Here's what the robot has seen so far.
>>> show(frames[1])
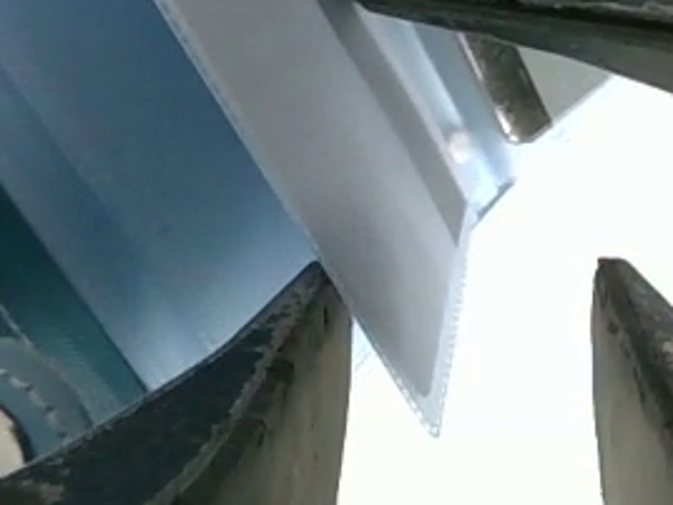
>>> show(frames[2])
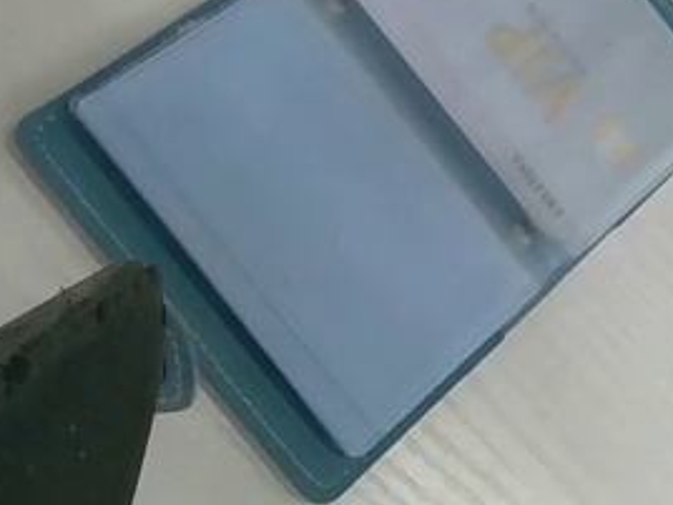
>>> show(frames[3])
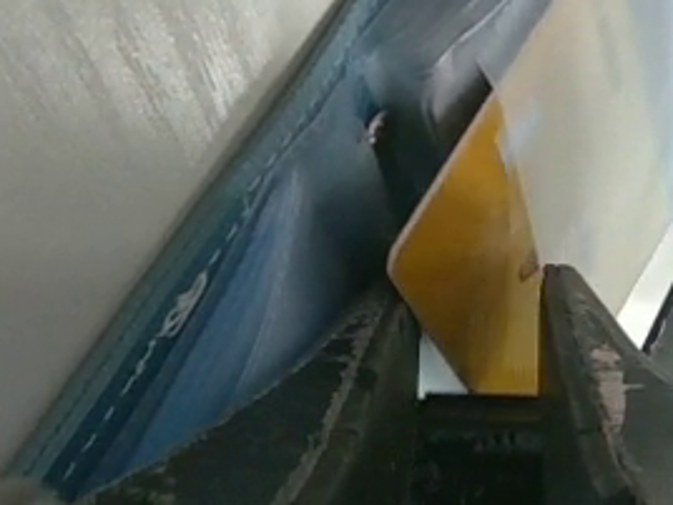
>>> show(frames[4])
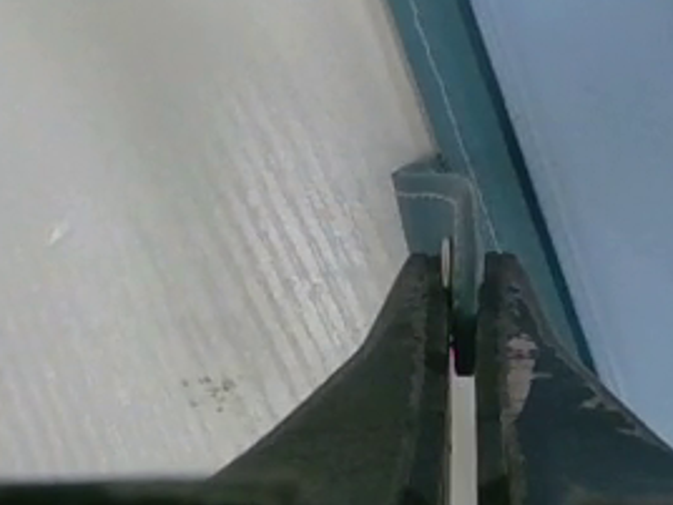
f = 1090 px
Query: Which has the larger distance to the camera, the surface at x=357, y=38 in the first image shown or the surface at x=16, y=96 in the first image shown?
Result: the surface at x=357, y=38 in the first image shown
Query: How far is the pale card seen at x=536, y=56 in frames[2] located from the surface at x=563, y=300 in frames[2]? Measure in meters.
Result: roughly 0.060 meters
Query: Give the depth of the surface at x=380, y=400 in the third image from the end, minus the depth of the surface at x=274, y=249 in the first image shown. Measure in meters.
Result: 0.078 meters
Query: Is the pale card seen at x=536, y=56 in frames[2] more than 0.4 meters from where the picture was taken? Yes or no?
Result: no
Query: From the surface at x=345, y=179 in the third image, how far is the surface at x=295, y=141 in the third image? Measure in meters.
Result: roughly 0.010 meters
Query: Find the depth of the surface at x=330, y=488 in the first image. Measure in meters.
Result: roughly 0.127 meters
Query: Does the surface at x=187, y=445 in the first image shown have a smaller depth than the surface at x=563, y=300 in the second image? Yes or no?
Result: yes
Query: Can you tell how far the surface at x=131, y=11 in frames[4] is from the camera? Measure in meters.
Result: roughly 0.173 meters
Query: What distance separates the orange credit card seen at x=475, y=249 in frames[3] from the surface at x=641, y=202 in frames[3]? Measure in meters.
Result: roughly 0.065 meters
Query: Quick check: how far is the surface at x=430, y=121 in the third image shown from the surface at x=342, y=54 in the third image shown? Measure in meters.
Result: roughly 0.013 meters
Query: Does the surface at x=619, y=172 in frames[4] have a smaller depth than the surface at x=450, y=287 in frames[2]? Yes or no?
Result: yes
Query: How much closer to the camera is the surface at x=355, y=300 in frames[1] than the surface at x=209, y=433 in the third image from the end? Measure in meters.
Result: 0.084 meters
